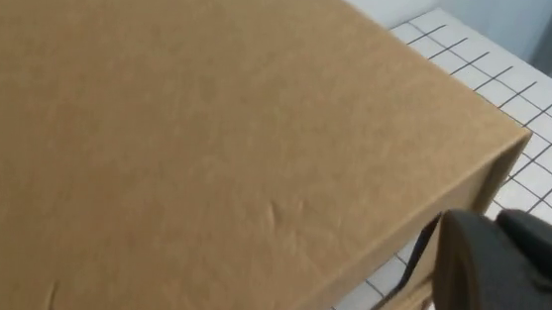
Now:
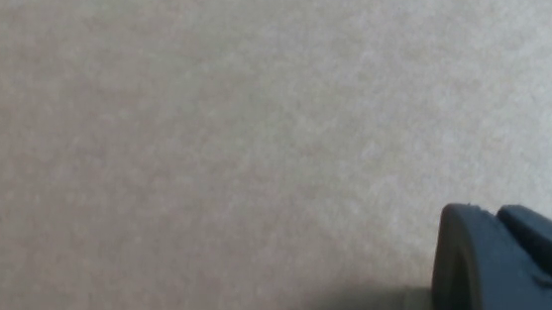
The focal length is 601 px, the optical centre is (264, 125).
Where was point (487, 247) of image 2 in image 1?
on the gripper
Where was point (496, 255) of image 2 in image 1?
on the gripper
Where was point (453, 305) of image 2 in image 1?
on the gripper
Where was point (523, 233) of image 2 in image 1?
on the gripper
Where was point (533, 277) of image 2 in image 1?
on the gripper
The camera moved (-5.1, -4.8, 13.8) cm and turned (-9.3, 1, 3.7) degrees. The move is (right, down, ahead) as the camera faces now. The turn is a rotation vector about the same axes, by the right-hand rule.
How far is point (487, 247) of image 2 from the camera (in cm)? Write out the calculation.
Match in image 1: it moves with the camera, so can't triangulate
Estimated depth ≈ 9.6 cm
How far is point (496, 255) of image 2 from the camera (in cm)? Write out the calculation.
Match in image 1: it moves with the camera, so can't triangulate
Estimated depth ≈ 9.4 cm
